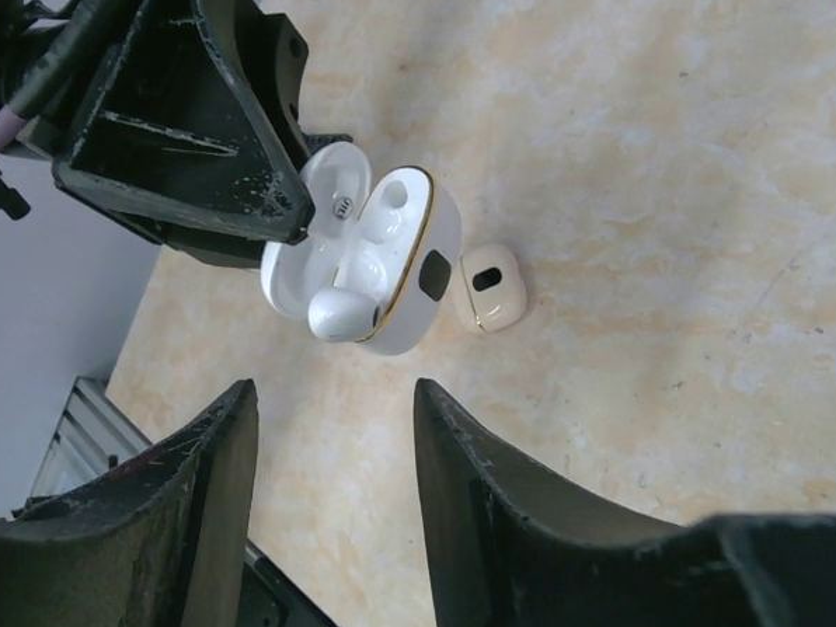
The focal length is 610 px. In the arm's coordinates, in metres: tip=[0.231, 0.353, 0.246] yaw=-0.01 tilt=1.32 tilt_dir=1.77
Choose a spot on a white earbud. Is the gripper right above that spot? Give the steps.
White earbud: pixel (341, 310)
Going straight down, the gripper lands at: (623, 472)
Error right in the picture ≈ 0.001 m
Error up in the picture ≈ 0.021 m
Picture right, in the arm's axes = (cos(yaw), sin(yaw)) = (cos(-0.01), sin(-0.01)) = (1.000, -0.010)
Picture up, in the arm's axes = (-sin(yaw), cos(yaw)) = (0.010, 1.000)
Move = error right × picture right + error up × picture up = 0.001 × (1.000, -0.010) + 0.021 × (0.010, 1.000) = (0.001, 0.021) m
New position = tip + move = (0.231, 0.353) + (0.001, 0.021) = (0.232, 0.374) m
Length of the move = √(0.001² + 0.021²) = 0.021 m
Lined up (within 0.02 m)? 0.021 ≥ 0.02, so no
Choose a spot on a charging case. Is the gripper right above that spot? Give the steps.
Charging case: pixel (379, 250)
Going straight down, the gripper lands at: (623, 472)
Error right in the picture ≈ 0.004 m
Error up in the picture ≈ 0.042 m
Picture right, in the arm's axes = (cos(yaw), sin(yaw)) = (cos(-0.01), sin(-0.01)) = (1.000, -0.010)
Picture up, in the arm's axes = (-sin(yaw), cos(yaw)) = (0.010, 1.000)
Move = error right × picture right + error up × picture up = 0.004 × (1.000, -0.010) + 0.042 × (0.010, 1.000) = (0.004, 0.042) m
New position = tip + move = (0.231, 0.353) + (0.004, 0.042) = (0.235, 0.395) m
Length of the move = √(0.004² + 0.042²) = 0.042 m
Lined up (within 0.02 m)? 0.042 ≥ 0.02, so no
